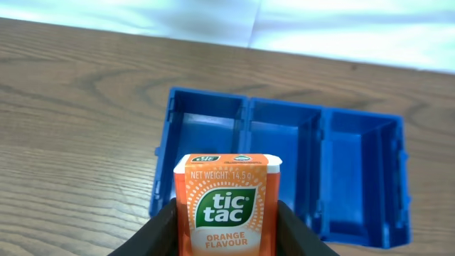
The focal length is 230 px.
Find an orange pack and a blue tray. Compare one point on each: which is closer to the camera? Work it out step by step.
Orange pack: pixel (226, 183), depth: about 7.6 cm
Blue tray: pixel (338, 146), depth: about 36.4 cm
Compare the depths: 7.6 < 36.4
Closer: orange pack
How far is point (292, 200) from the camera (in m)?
0.340
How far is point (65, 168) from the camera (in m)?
0.339
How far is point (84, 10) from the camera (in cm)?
35.4
